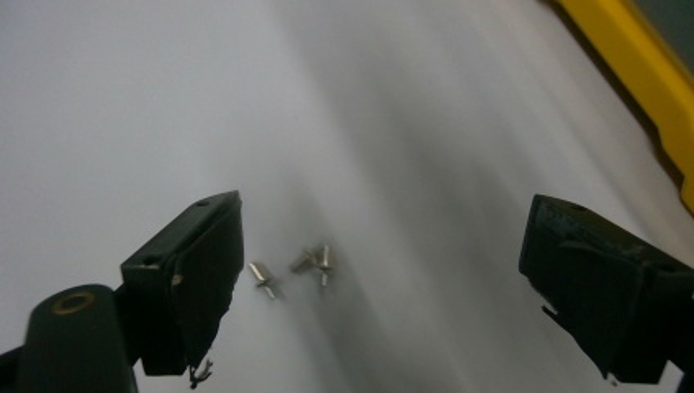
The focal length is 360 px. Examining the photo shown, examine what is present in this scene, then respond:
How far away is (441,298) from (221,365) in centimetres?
9.2

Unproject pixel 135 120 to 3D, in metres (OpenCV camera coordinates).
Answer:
(-0.094, -0.034, 0.158)

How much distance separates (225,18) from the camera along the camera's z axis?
0.562ft

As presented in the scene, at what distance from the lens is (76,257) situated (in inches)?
5.66

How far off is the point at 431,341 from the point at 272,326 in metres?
0.07

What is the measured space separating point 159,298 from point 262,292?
8.3 centimetres

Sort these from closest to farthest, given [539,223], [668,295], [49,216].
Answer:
[668,295] < [539,223] < [49,216]

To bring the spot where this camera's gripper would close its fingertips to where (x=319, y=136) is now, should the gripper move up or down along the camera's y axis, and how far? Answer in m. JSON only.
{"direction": "up", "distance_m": 0.036}

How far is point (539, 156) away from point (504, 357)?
0.298 ft

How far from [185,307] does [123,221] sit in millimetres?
102

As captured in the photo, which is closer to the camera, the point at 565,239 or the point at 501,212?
the point at 565,239

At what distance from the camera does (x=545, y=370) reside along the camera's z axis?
14.4 cm

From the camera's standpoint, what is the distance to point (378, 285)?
0.15 m

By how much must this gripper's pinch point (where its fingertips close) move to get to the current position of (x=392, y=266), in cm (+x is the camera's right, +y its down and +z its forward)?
(1.1, 2.1, 3.8)

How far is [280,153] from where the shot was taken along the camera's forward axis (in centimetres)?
15.8

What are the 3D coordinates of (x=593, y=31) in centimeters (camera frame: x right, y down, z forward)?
(11.8, -7.9, 16.8)

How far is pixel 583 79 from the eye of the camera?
17.5 cm

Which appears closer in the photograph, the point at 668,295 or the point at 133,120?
the point at 668,295

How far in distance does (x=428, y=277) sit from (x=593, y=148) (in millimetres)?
102

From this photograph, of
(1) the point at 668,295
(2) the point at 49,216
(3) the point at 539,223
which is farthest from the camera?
(2) the point at 49,216

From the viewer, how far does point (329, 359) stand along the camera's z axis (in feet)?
0.46

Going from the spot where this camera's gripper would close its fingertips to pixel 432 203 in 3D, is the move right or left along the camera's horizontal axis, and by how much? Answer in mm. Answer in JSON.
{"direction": "right", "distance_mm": 30}

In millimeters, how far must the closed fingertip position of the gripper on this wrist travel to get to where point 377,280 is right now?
45

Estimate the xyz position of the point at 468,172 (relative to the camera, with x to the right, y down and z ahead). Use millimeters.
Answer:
(56, -11, 161)

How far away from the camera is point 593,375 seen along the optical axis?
145 mm

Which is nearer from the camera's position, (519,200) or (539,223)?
(539,223)

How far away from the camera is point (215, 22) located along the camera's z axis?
0.560 feet
